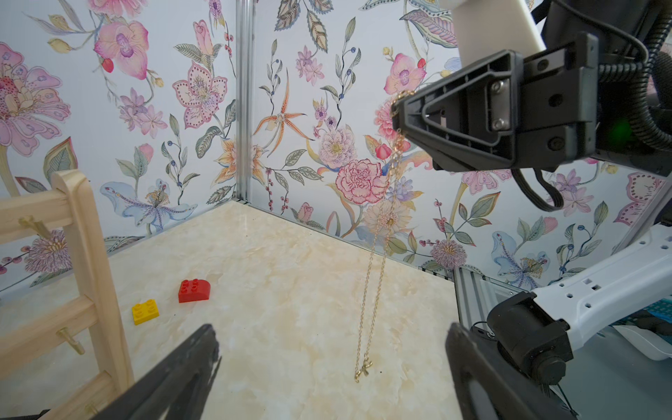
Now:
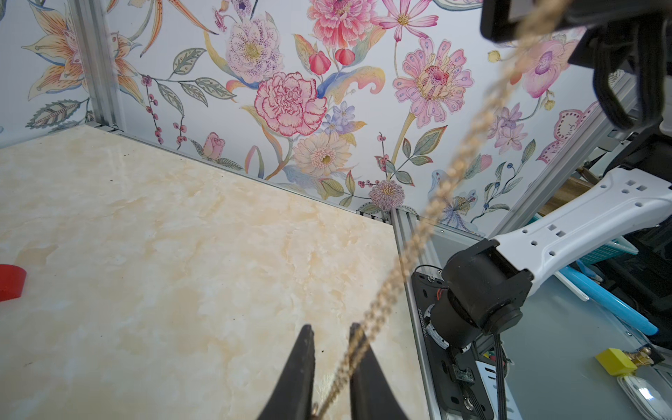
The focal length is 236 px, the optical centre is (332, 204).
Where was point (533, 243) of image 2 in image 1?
[569, 295]
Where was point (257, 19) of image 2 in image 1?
[340, 128]
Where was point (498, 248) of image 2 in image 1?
[535, 300]
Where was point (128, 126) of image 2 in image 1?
[253, 200]
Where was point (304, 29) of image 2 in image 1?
[372, 131]
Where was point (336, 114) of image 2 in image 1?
[397, 186]
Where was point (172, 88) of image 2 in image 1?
[283, 174]
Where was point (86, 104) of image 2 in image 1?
[233, 187]
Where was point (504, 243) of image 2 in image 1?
[540, 295]
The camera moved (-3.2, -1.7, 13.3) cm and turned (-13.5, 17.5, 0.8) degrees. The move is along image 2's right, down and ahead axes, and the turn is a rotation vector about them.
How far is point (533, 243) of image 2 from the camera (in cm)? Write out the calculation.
Same point in image 1: (569, 295)
Lens distortion: small
With the camera's turn undone = (569, 295) rotated by (13.5, -17.5, -0.8) degrees = (449, 222)
Disparity in x = 449 − 533 = -84 px
Pixels from centre = 449 − 332 = 117 px
Depth = (focal length × move right − pixels from centre × move ahead) ÷ disparity = (236 × (-3.2) − 117 × 13.3) ÷ (-84) = (-755.2 − 1556.1) ÷ (-84) = -2311.3 ÷ (-84) = 27.5 cm
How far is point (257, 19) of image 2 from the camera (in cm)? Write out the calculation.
Same point in image 1: (340, 128)
Lens distortion: small, but non-square pixels can throw off triangulation
Depth ≈ 45.6 cm
